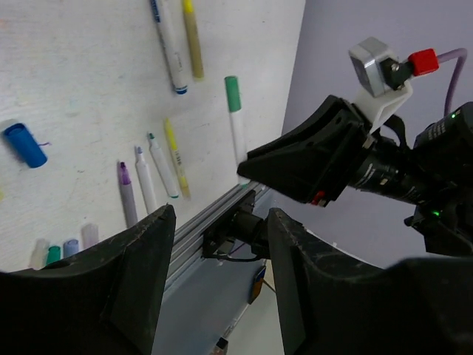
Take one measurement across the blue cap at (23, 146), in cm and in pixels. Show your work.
Physical span ≈ 1.4 cm
Endpoints: (17, 151), (34, 140)
Apparent span = √((34 - 17)² + (151 - 140)²) = 20 px
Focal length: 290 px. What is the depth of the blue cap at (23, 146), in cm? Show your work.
Distance from the camera = focal length · physical span / apparent span = 290 · 1.4 / 20 = 20.3 cm
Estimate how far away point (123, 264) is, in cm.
8.0
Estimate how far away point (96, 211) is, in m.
0.301
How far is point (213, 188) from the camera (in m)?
0.517
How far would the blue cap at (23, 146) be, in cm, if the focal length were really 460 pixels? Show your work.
Distance from the camera = focal length · physical span / apparent span = 460 · 1.4 / 20 = 32.2 cm
